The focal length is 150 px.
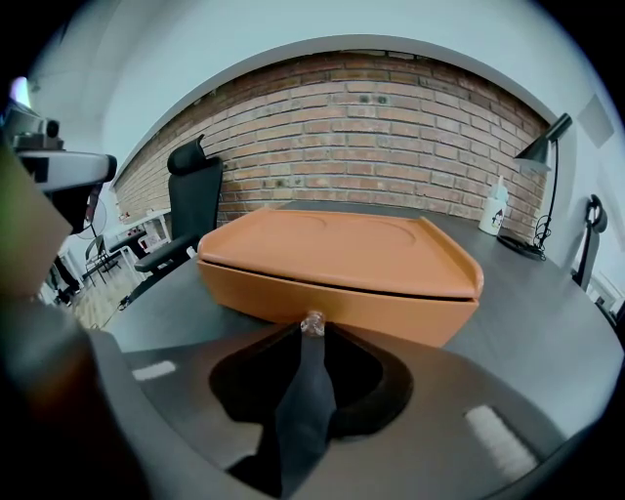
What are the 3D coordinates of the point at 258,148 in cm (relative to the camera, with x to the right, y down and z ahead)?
(-27.5, -50.9, 63.3)

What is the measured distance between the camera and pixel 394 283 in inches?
3.93

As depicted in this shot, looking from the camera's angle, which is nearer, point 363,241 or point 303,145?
point 363,241

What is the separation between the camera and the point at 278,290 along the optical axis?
11.5 cm

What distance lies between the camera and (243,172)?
0.711 metres

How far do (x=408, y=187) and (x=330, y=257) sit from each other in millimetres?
643

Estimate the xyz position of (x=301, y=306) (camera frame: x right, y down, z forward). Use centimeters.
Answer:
(-1.0, 4.6, 11.7)

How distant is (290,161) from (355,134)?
0.315m

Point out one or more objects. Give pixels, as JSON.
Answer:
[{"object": "knob", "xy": [311, 323]}]

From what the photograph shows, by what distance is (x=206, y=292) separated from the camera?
17.4cm

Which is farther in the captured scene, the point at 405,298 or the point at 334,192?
the point at 334,192

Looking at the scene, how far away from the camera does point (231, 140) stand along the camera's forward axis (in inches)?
25.01

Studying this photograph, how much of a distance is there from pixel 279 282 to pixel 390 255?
0.097 metres

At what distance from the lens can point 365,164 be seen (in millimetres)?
554

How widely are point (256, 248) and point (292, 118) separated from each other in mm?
708

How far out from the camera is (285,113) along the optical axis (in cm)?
52.2

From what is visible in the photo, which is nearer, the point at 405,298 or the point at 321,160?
the point at 405,298

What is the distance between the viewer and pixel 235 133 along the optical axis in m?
0.612
